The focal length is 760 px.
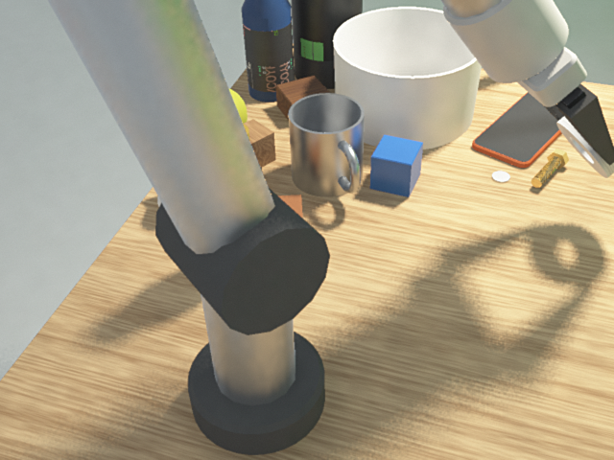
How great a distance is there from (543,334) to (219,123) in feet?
1.27

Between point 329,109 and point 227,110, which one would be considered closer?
point 227,110

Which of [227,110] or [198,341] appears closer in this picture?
[227,110]

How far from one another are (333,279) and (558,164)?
0.29 meters

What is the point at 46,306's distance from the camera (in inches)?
72.68

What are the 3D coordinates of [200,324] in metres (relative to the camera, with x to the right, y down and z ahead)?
(-0.094, 0.084, 0.678)

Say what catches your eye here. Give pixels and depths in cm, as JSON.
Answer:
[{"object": "phone", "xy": [519, 133], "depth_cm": 87.2}, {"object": "cube", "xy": [396, 166], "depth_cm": 78.3}, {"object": "mug", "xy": [326, 150], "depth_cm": 76.9}, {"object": "bolt", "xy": [553, 164], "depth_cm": 81.6}]

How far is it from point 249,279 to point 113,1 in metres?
0.19

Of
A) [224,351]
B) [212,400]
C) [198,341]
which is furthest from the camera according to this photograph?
[198,341]

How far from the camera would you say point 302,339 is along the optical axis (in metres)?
0.61

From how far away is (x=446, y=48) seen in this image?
0.94m

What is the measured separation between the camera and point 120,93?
1.215ft

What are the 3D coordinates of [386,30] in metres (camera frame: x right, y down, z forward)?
(0.098, -0.247, 0.944)

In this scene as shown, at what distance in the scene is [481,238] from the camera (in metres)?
0.75

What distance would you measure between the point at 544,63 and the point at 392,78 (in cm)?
23.3

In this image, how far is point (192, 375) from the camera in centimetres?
59.1

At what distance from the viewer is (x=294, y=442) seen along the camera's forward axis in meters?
0.58

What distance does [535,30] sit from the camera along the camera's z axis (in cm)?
57.8
